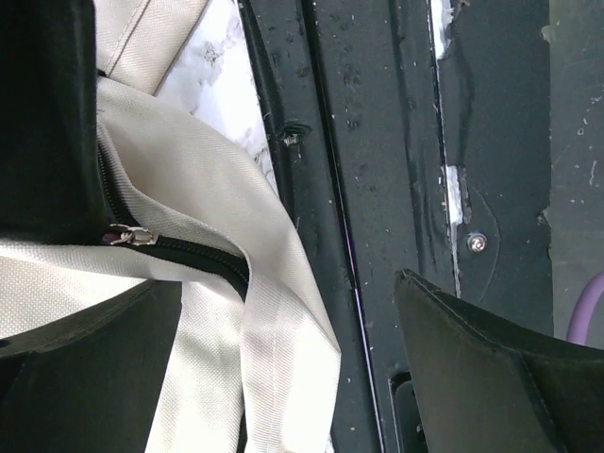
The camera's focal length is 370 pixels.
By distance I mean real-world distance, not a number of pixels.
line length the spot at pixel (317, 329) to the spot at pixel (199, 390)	7.1 cm
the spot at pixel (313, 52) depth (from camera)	19.3 cm
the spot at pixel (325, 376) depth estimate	17.8 cm
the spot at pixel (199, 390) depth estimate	18.8 cm
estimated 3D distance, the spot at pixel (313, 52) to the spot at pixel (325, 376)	16.5 cm
